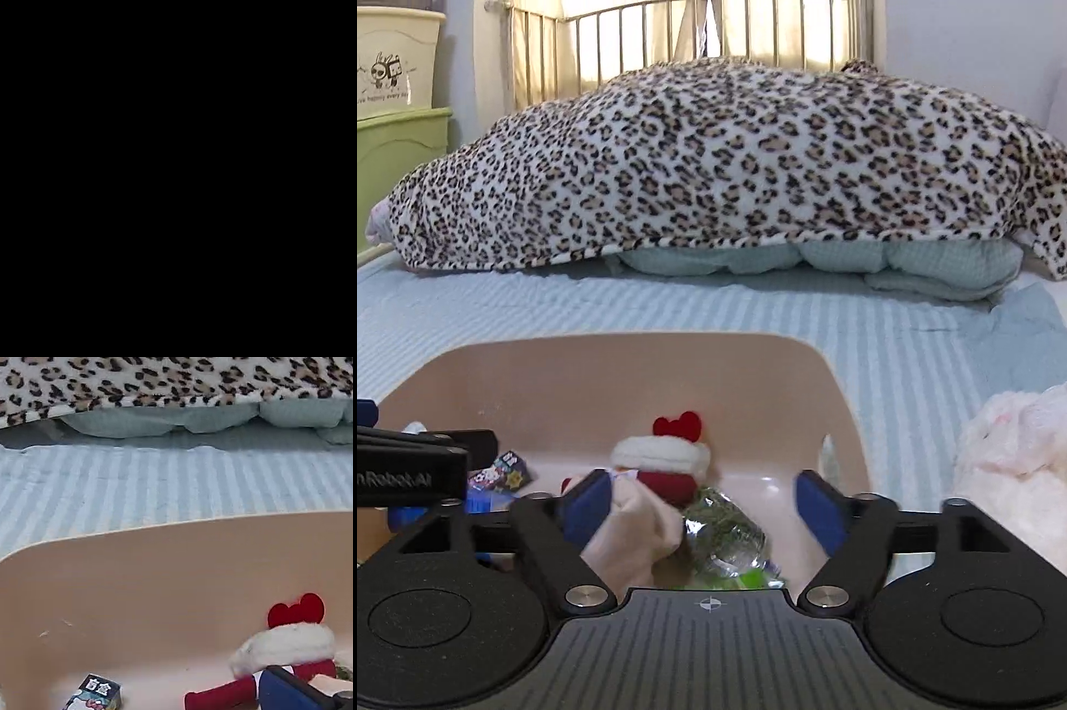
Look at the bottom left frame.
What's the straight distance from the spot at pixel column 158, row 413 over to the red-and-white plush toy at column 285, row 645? Roughly 0.415 meters.
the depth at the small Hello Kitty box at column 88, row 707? Roughly 0.238 meters.
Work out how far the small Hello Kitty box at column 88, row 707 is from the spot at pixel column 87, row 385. Roughly 0.434 meters.
